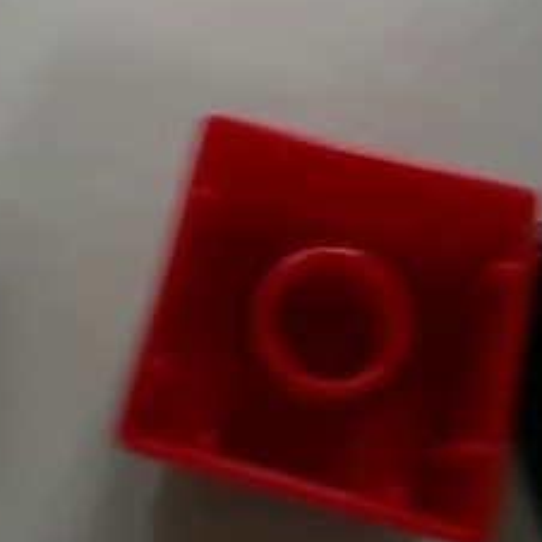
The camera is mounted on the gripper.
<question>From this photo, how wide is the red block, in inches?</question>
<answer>1.3 inches</answer>
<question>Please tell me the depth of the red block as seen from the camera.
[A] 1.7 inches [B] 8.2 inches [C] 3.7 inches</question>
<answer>C</answer>
